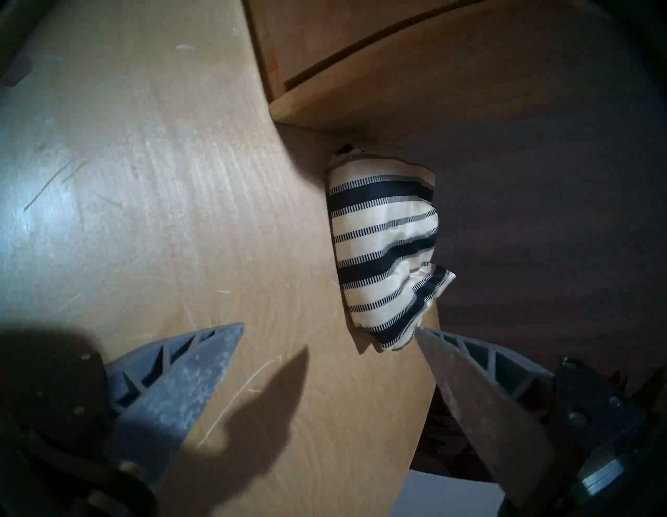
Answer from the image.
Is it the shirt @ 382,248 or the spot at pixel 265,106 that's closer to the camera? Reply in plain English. Should be the spot at pixel 265,106.
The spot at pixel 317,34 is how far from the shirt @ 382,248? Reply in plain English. Roughly 156 millimetres.
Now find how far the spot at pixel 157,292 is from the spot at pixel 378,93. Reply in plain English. Somewhere around 170 millimetres.
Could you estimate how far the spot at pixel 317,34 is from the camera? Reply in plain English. Roughly 130 millimetres from the viewpoint.
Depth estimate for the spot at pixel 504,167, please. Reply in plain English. 780 millimetres.
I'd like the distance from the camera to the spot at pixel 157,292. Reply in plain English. Close to 98 millimetres.
